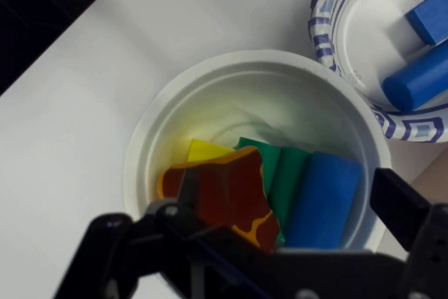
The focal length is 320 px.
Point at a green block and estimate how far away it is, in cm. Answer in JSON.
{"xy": [295, 157], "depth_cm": 22.4}
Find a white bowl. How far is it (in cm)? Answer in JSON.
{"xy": [262, 95], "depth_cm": 21.5}
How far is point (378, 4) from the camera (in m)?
0.25
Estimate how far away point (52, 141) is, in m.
0.23
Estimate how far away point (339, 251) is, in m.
0.10
